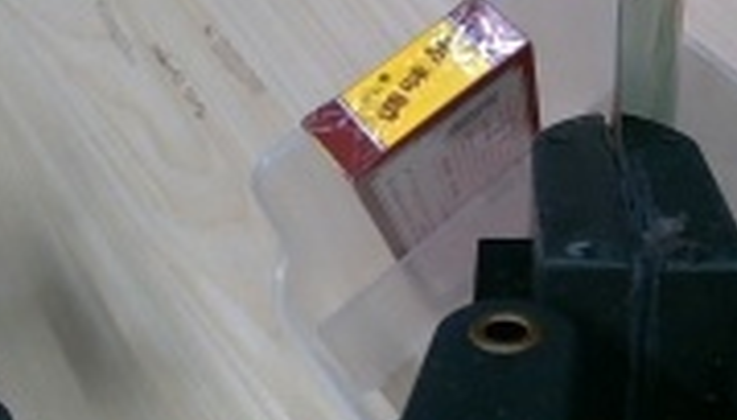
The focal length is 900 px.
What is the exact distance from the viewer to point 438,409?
6.3cm

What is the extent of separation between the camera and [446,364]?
67 millimetres

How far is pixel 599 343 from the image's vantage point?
76 millimetres

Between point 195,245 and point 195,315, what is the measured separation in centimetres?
2.9

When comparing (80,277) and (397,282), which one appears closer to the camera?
(397,282)

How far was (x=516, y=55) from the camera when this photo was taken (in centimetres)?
22.6

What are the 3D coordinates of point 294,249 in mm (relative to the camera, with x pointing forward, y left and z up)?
(295, 22, -12)

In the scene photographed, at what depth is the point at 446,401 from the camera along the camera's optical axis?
6.4 cm

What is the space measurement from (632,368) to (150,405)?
0.30 metres

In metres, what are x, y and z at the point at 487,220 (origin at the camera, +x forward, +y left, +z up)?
(0.286, -0.039, -0.003)

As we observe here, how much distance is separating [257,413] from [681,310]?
0.28 meters

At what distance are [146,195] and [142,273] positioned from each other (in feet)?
0.12

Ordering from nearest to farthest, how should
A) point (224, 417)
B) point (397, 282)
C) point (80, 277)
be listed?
point (397, 282), point (224, 417), point (80, 277)

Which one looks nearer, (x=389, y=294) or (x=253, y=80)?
(x=389, y=294)

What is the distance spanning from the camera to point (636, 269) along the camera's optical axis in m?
0.07

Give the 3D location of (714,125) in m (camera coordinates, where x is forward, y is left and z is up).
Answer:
(0.267, -0.108, 0.026)

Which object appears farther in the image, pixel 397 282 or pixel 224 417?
pixel 224 417

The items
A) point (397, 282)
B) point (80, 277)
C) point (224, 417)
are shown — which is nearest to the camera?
point (397, 282)

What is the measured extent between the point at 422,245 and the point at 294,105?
0.14 metres

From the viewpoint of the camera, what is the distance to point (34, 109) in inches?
16.81

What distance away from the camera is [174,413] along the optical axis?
346mm

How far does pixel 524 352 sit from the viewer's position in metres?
0.07

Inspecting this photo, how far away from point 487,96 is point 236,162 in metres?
0.18
